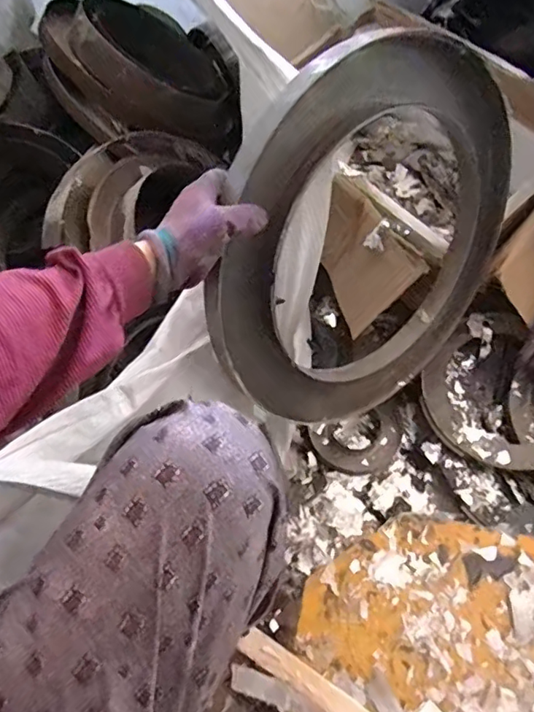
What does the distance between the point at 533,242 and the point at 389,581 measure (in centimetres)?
53.6

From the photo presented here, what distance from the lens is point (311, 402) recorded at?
67.7 centimetres

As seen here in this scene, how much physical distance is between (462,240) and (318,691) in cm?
56.5

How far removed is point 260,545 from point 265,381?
0.951ft

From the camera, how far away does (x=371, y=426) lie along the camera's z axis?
2.838 feet

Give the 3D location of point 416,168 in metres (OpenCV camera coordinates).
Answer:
(0.271, -0.338, 0.963)

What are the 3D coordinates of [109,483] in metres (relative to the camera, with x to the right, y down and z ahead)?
(-0.099, 0.080, 0.334)

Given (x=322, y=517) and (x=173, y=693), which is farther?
(x=322, y=517)

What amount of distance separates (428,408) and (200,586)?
552 mm

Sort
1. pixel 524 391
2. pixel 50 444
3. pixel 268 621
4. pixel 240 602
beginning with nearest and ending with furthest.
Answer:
1. pixel 240 602
2. pixel 50 444
3. pixel 268 621
4. pixel 524 391

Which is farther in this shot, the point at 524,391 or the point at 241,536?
the point at 524,391

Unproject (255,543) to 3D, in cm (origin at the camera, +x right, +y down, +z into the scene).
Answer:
(-0.7, 12.3, 34.7)

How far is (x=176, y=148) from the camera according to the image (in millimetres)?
675

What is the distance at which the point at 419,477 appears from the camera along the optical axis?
82.8 cm

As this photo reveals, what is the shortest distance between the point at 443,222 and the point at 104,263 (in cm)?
70.3

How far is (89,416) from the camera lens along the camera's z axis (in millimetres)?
498

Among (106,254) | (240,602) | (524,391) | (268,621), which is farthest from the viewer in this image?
(524,391)

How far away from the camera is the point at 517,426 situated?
813mm

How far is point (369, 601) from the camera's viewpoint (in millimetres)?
512

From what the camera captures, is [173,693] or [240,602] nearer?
[173,693]

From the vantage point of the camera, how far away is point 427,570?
520 mm

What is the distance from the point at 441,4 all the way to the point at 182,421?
4.158ft

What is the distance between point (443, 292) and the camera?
74.9 centimetres
